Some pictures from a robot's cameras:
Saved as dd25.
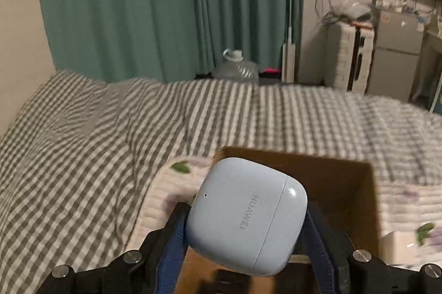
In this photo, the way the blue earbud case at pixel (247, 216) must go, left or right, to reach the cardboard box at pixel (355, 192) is right.
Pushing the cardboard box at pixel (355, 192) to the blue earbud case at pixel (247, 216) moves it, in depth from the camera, closer
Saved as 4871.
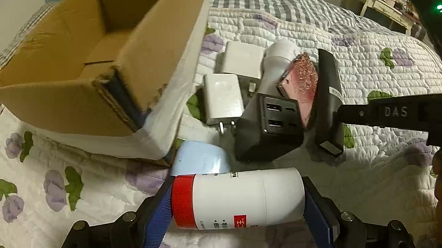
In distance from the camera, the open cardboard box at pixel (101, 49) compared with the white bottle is farther.
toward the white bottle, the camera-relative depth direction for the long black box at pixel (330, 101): closer
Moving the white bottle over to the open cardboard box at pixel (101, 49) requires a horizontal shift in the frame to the left.
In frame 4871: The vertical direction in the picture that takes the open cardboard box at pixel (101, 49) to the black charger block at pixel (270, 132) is down.
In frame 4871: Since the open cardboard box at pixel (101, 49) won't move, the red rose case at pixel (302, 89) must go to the left in the image to meet it.
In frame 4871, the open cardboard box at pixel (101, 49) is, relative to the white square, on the left.
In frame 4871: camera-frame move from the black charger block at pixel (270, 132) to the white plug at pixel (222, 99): 3.8 cm to the left, 3.2 cm up and 5.9 cm forward
